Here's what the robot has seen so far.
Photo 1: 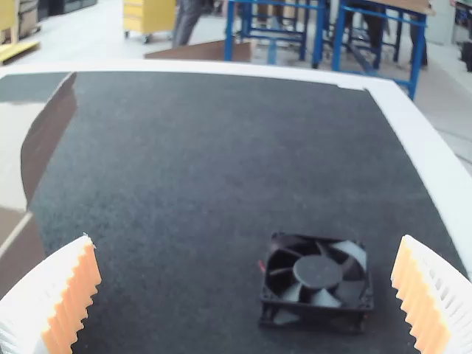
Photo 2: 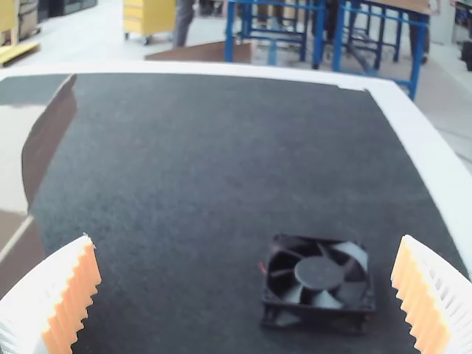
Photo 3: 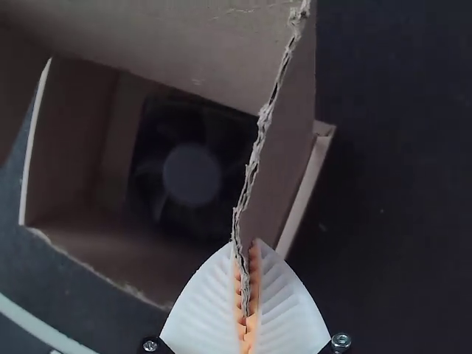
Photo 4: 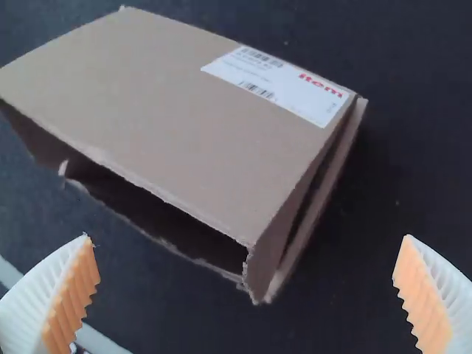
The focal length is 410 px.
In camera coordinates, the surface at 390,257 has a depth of 29.7 cm.
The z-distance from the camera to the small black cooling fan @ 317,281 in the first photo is 32.7 cm.
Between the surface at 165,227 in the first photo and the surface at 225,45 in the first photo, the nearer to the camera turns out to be the surface at 165,227 in the first photo.
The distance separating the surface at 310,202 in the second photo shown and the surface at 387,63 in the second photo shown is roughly 426.6 cm.
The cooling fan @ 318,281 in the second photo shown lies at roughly 32.8 cm from the camera.
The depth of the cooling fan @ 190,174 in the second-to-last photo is 28.1 cm.
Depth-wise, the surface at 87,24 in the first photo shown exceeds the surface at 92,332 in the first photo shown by 542.1 cm.
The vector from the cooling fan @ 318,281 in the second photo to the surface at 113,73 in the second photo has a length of 82.7 cm.
